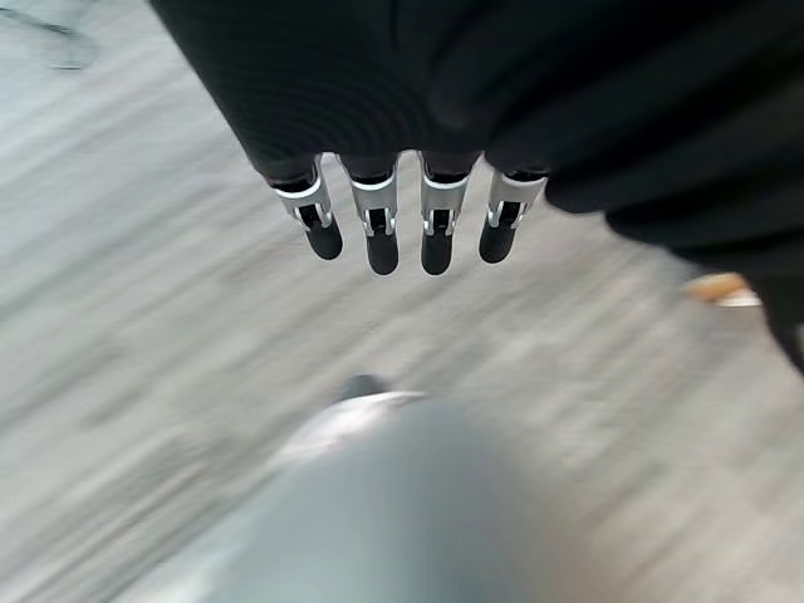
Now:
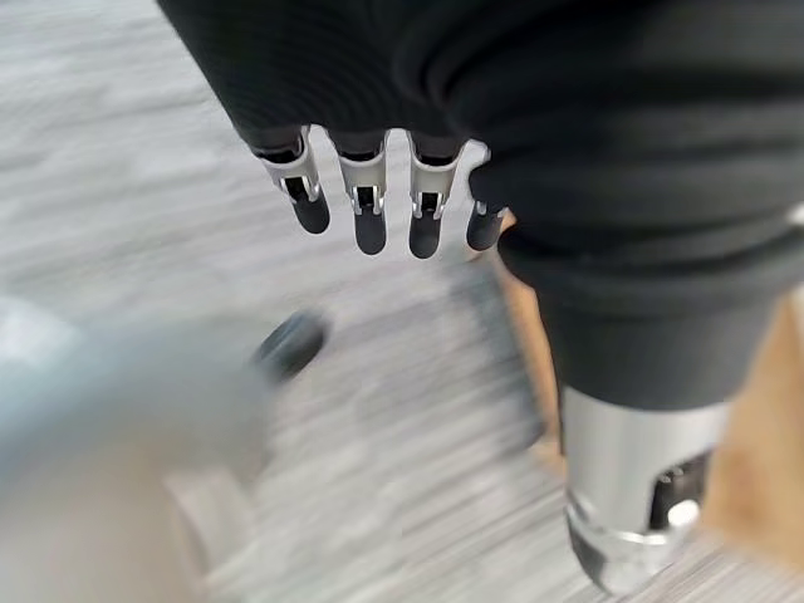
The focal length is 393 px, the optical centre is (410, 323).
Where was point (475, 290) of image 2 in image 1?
hidden
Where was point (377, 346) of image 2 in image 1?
hidden
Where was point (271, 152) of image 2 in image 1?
on the gripper
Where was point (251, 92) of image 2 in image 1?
on the gripper
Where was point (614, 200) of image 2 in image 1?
on the gripper
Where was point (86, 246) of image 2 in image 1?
[247, 199]
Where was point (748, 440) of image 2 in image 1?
out of view
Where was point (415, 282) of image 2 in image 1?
hidden
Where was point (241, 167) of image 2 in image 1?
hidden
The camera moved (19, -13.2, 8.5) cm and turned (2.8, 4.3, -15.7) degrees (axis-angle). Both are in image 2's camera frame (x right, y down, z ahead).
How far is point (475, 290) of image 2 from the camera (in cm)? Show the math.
Same point in image 1: hidden, so can't triangulate
Depth: about 67.9 cm
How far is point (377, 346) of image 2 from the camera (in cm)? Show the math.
Same point in image 1: hidden, so can't triangulate
Depth: about 61.3 cm
